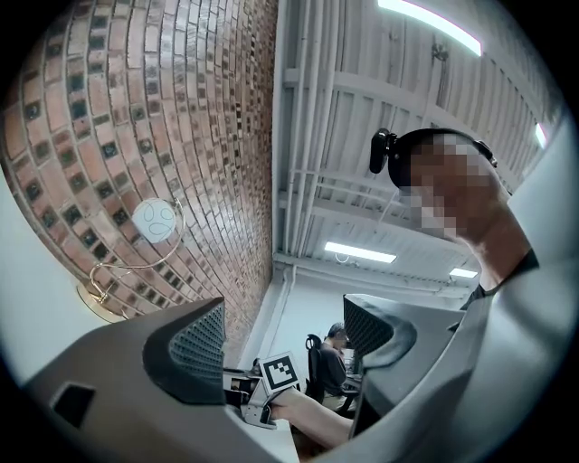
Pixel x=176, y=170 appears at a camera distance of 0.45 metres.
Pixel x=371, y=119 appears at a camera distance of 1.29 metres.
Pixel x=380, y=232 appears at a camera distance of 2.27 metres.
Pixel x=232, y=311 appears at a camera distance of 1.26 metres.
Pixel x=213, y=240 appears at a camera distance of 0.80 metres.
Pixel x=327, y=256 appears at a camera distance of 3.03 metres.
